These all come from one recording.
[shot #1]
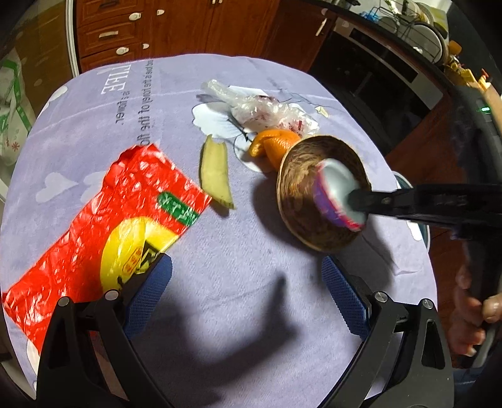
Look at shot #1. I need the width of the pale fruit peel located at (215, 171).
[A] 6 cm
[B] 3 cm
[B] 3 cm
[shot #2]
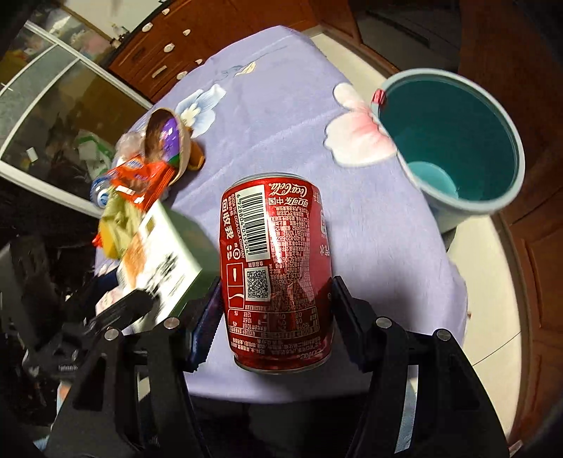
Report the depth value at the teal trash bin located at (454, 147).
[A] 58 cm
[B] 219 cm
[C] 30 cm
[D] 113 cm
[C] 30 cm
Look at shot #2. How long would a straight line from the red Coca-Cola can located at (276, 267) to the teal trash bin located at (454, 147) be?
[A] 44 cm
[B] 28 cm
[A] 44 cm
